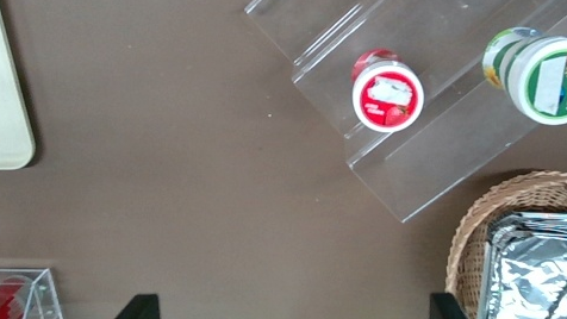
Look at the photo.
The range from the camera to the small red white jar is 35.7 cm.
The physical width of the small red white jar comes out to 5.4 cm.
